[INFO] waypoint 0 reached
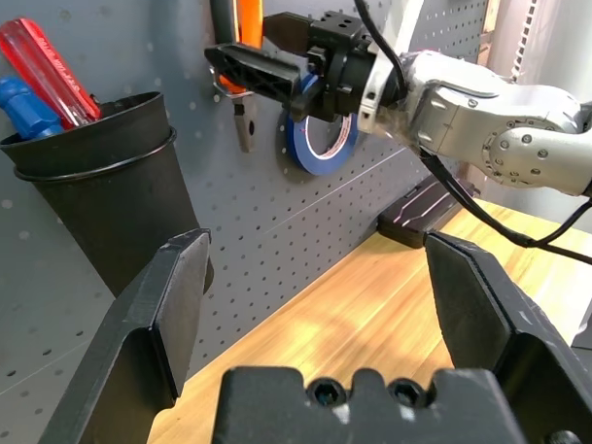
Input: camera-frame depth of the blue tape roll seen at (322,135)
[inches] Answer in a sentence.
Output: The depth of the blue tape roll seen at (322,135) is 16.9 inches.
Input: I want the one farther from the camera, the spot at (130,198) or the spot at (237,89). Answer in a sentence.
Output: In terms of distance to the camera, between the spot at (130,198) and the spot at (237,89) the larger belongs to the spot at (237,89).
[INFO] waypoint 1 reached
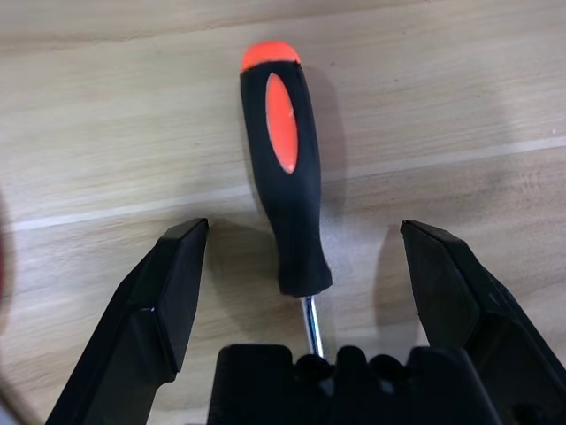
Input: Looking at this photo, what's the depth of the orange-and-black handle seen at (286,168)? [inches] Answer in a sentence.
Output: The estimated depth of the orange-and-black handle seen at (286,168) from the camera is 4.7 inches.
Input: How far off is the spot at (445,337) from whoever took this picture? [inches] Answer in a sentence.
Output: The distance between the lens and the spot at (445,337) is 3.7 inches.
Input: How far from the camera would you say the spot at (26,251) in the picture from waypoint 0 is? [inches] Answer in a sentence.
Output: Measured from the camera, the spot at (26,251) in the picture from waypoint 0 is 10.1 inches away.
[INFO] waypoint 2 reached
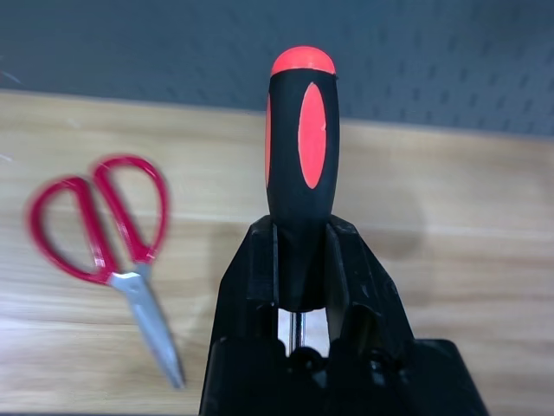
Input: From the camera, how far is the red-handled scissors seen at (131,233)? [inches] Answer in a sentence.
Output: From the lens, the red-handled scissors seen at (131,233) are about 9.2 inches away.
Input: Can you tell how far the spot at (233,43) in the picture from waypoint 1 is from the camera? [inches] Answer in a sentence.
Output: The spot at (233,43) in the picture from waypoint 1 lies at roughly 5.4 inches from the camera.
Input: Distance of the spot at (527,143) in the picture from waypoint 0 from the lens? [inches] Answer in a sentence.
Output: Seen from the camera, the spot at (527,143) in the picture from waypoint 0 lies at a depth of 9.3 inches.
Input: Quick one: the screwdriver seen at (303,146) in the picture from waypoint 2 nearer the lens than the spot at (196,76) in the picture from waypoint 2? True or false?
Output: True.
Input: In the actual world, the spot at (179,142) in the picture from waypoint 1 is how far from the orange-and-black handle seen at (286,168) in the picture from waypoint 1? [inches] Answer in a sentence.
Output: The straight-line distance between the spot at (179,142) in the picture from waypoint 1 and the orange-and-black handle seen at (286,168) in the picture from waypoint 1 is 1.7 inches.
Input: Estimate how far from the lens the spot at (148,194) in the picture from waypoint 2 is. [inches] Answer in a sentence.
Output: From where the picture was taken, the spot at (148,194) in the picture from waypoint 2 is about 9.7 inches away.
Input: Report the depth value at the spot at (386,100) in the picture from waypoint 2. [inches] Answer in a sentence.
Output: Seen from the camera, the spot at (386,100) in the picture from waypoint 2 lies at a depth of 10.5 inches.
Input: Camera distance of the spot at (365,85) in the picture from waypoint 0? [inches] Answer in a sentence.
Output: In camera coordinates, the spot at (365,85) in the picture from waypoint 0 has a depth of 10.7 inches.
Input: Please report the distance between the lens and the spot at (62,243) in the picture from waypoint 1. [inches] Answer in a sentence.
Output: The camera sees the spot at (62,243) in the picture from waypoint 1 at a depth of 5.0 inches.
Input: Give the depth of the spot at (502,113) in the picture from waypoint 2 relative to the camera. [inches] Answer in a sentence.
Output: The camera sees the spot at (502,113) in the picture from waypoint 2 at a depth of 10.8 inches.
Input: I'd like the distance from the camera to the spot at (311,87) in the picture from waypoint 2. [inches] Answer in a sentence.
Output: Looking through the camera, the spot at (311,87) in the picture from waypoint 2 is about 4.4 inches away.
